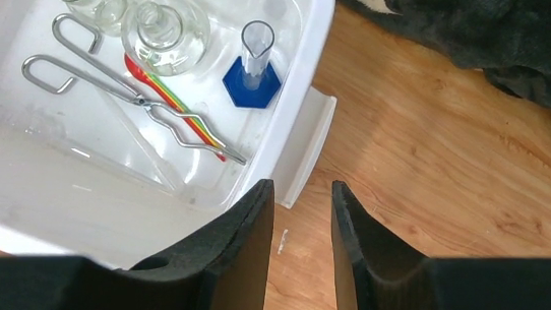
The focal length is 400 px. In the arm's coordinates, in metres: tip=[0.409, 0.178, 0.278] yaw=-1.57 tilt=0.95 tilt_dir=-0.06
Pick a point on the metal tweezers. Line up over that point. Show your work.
Metal tweezers: pixel (131, 97)
Where the gripper would land: (292, 180)
Gap right in the image ≈ -0.159 m
Gap up in the image ≈ 0.079 m
Image right, in the arm's axes = (cos(yaw), sin(yaw)) = (cos(-1.57), sin(-1.57)) = (0.001, -1.000)
Image up, in the arm's axes = (-sin(yaw), cos(yaw)) = (1.000, 0.001)
Move = gap right · image right + gap up · image up = -0.159 · (0.001, -1.000) + 0.079 · (1.000, 0.001) = (0.079, 0.159) m
New position = tip + move = (0.409, 0.178) + (0.079, 0.159) = (0.488, 0.337) m
Distance to move = √(0.079² + 0.159²) = 0.178 m
Lined up to begin with (within 0.02 m)? 0.178 ≥ 0.02, so no
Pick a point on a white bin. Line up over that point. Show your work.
White bin: pixel (142, 185)
Where the gripper would land: (292, 180)
Gap right in the image ≈ -0.146 m
Gap up in the image ≈ -0.010 m
Image right, in the arm's axes = (cos(yaw), sin(yaw)) = (cos(-1.57), sin(-1.57)) = (0.001, -1.000)
Image up, in the arm's axes = (-sin(yaw), cos(yaw)) = (1.000, 0.001)
Move = gap right · image right + gap up · image up = -0.146 · (0.001, -1.000) + (-0.010) · (1.000, 0.001) = (-0.010, 0.146) m
New position = tip + move = (0.409, 0.178) + (-0.010, 0.146) = (0.399, 0.324) m
Distance to move = √((-0.010)² + 0.146²) = 0.146 m
Lined up to begin with (within 0.02 m)? 0.146 ≥ 0.02, so no
